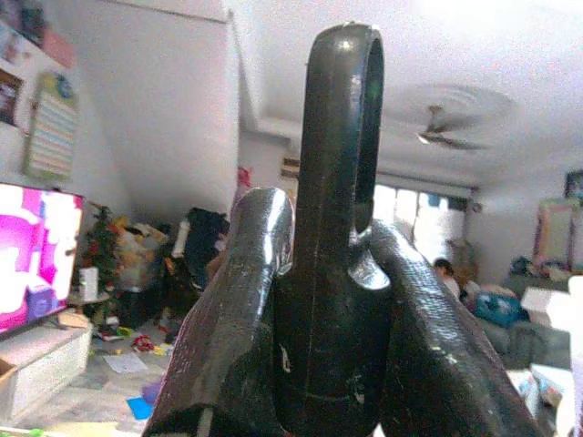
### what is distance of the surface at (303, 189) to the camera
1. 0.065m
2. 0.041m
1. 0.065m

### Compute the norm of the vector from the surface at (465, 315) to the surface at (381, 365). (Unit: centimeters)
1.7cm

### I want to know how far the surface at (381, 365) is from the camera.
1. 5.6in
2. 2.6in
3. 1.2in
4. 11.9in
2. 2.6in

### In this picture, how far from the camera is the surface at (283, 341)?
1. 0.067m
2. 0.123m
1. 0.067m

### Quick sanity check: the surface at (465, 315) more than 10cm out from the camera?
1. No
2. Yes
1. No

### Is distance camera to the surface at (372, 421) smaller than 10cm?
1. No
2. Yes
2. Yes

